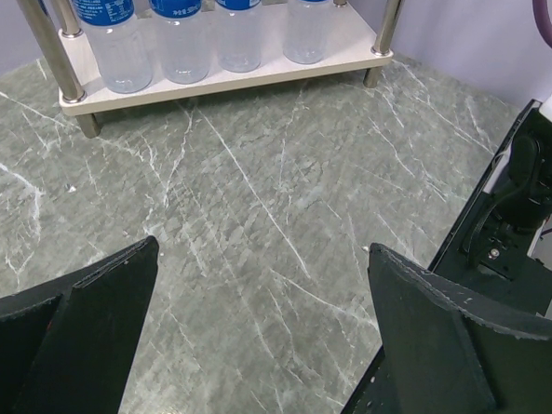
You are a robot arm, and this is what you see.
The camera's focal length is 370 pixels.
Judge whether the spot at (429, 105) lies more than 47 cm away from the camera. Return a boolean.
True
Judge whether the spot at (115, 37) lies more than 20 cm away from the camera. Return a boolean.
True
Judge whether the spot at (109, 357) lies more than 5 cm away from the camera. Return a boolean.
True
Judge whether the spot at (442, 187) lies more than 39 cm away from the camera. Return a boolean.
True
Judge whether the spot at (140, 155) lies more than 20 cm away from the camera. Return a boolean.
True
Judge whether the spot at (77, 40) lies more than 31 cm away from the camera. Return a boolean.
True
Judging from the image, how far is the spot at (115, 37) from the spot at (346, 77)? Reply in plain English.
Roughly 38.6 cm.
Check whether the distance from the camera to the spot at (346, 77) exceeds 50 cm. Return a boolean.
True
